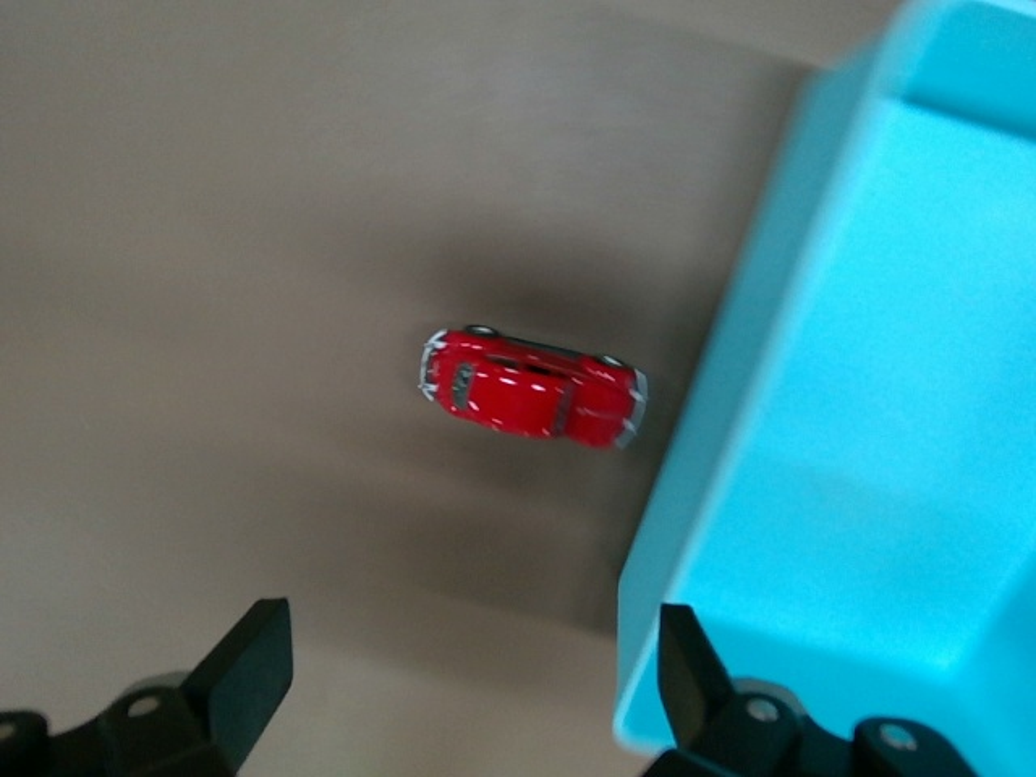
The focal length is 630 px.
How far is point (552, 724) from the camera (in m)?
0.417
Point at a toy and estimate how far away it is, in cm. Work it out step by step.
Position in the image: (509, 384)
Edge pixels: (421, 361), (641, 414)
Size in the image = sqrt((641 - 421)**2 + (414 - 361)**2) = 226 px
Actual size ~ 11.5 cm
Distance from the camera = focal length * actual size / size in the image = 630 * 11.5 / 226 = 32.1 cm
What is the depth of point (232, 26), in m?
0.286
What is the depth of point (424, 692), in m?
0.413
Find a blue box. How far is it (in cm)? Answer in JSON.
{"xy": [839, 517], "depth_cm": 35.4}
